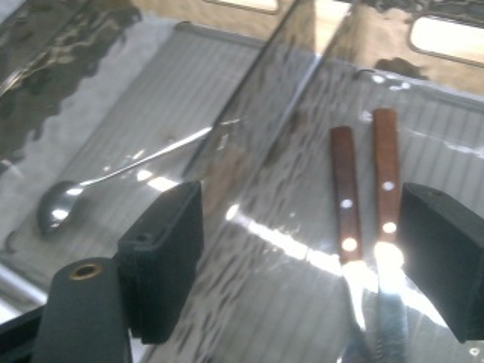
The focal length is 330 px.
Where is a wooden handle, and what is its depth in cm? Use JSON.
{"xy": [342, 147], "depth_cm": 22.9}
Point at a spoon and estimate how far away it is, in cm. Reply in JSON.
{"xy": [59, 198], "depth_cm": 24.6}
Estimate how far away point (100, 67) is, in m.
0.27
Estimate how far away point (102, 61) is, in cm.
26.9
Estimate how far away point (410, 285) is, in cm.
19.4
